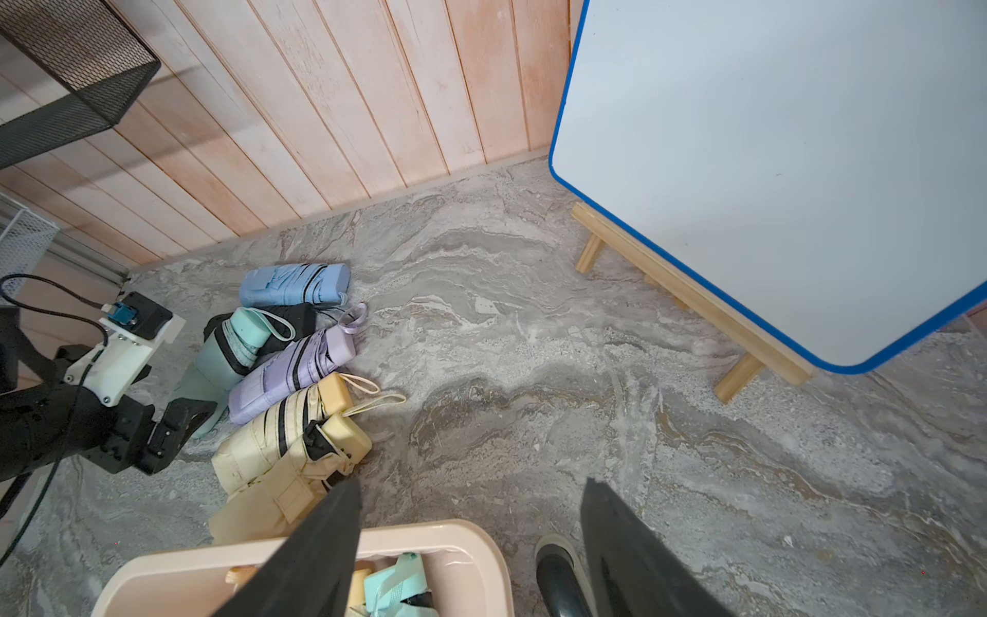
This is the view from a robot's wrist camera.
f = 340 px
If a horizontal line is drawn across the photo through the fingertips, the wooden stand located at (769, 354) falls above it.
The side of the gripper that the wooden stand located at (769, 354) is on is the right.
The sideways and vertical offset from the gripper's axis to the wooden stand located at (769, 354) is 0.213 meters right and 0.054 meters down.
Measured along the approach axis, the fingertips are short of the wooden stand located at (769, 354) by 0.148 meters.
